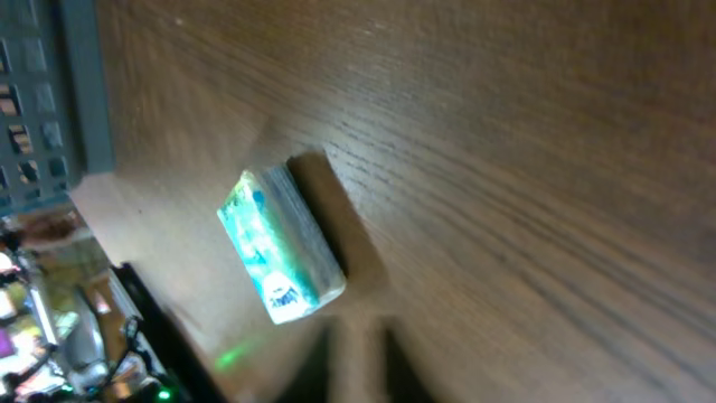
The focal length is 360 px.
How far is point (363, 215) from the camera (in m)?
0.17
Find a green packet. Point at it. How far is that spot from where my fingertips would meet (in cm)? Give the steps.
Where the fingertips would meet: pixel (354, 333), depth ≈ 9.5 cm
Green packet: pixel (264, 216), depth ≈ 17.8 cm
Ahead = object depth − fingertip depth = 17.8 − 9.5 = 8.3 cm
Right of the fingertips ≈ -4.4 cm
Down from the fingertips ≈ -2.7 cm
Total distance = √(ahead² + right² + down²) = √(8.3² + (-4.4)² + (-2.7)²) = 9.8 cm
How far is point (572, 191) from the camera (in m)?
0.11
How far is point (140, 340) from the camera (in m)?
0.43
